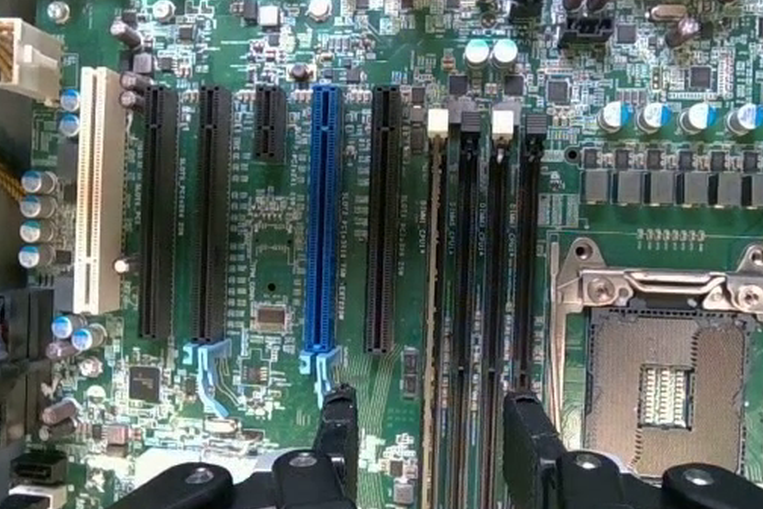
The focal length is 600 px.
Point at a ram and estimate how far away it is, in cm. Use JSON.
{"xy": [430, 326], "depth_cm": 20.4}
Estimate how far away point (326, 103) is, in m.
0.204
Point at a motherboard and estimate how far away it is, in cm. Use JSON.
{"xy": [262, 252], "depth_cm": 21.4}
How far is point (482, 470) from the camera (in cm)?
20.1
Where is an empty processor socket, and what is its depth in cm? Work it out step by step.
Location: (663, 377)
Endpoints: (660, 475), (669, 312)
Apparent size = √((669 − 660)² + (475 − 312)²) = 163 px
Physical size ≈ 5.4 cm
Distance = focal length × physical size ÷ apparent size = 600 × 5.4 ÷ 163 = 19.9 cm
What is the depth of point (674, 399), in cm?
19.5
